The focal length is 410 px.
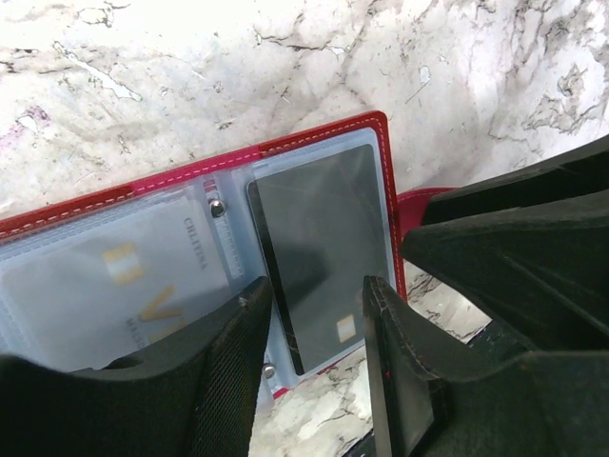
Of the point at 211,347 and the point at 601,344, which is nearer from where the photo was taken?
the point at 211,347

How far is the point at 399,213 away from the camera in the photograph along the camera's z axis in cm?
18.8

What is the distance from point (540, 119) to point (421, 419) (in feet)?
0.78

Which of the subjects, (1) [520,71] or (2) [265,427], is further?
(1) [520,71]

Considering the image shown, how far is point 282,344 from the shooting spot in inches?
6.41

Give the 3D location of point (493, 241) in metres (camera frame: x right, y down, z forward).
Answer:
(0.064, 0.004, 0.135)

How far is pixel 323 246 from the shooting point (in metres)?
0.16

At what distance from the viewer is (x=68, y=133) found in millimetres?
120

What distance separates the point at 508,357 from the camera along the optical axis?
0.925 feet

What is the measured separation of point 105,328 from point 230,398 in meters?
0.05

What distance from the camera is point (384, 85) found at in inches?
6.79

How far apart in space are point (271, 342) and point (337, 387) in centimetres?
5.8

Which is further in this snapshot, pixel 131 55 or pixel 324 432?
pixel 324 432

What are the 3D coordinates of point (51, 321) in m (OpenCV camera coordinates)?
(-0.068, 0.025, 0.116)

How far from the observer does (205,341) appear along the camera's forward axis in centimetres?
8.7

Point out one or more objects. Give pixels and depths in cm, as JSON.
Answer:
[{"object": "silver card", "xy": [110, 286], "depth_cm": 12.2}, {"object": "black card", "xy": [324, 238], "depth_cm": 16.0}]

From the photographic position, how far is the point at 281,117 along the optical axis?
0.15 meters

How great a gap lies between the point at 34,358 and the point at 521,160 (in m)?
0.25
